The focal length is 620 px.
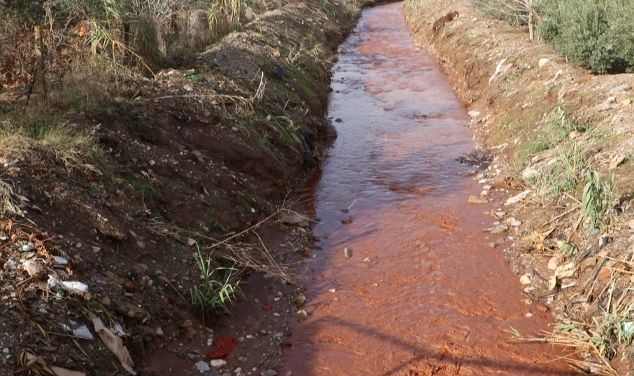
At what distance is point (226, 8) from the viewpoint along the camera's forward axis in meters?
16.1

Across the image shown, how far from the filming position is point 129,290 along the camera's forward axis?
19.1 ft

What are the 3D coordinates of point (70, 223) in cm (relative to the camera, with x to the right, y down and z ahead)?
(-244, 35, 601)

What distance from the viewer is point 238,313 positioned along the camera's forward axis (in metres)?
6.46

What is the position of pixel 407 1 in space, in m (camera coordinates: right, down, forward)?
(5.09, -10.61, 35.64)

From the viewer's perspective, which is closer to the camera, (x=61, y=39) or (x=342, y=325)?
(x=342, y=325)

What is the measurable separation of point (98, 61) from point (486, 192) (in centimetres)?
624

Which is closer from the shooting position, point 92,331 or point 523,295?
point 92,331

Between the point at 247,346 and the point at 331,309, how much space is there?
1.11 m

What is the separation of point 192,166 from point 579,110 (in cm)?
633

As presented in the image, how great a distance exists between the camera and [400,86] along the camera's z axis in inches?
678

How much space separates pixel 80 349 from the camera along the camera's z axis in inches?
191

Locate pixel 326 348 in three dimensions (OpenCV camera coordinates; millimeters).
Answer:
(85, 1557, 6026)

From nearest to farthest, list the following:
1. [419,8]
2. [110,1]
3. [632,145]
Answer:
[632,145], [110,1], [419,8]

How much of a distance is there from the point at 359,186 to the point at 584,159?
333cm

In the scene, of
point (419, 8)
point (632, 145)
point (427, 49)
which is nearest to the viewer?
point (632, 145)

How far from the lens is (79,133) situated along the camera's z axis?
729 cm

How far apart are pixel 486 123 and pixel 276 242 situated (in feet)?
21.6

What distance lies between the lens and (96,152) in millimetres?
7077

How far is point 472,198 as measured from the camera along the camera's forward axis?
369 inches

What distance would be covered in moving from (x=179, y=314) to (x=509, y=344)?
10.5 ft

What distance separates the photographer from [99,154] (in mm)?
7106
